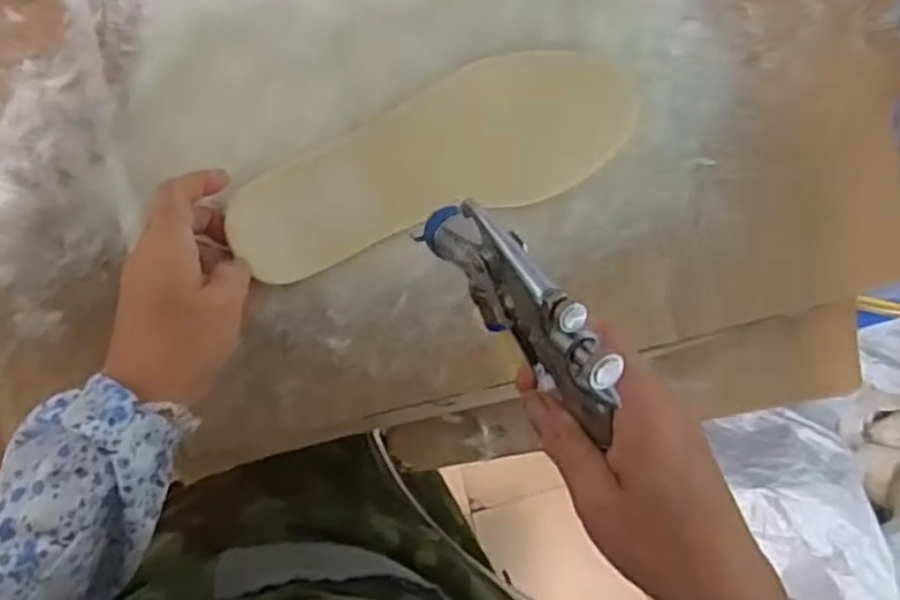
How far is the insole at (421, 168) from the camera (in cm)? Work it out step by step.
Edges: (223, 223), (636, 88)
True span ≈ 27.1 cm
Span in the image = √((636 − 223)² + (223 − 88)²) = 435 px
Focal length ≈ 710 px
Depth = focal length × true span / span in the image = 710 × 27.1 / 435 = 44.2 cm
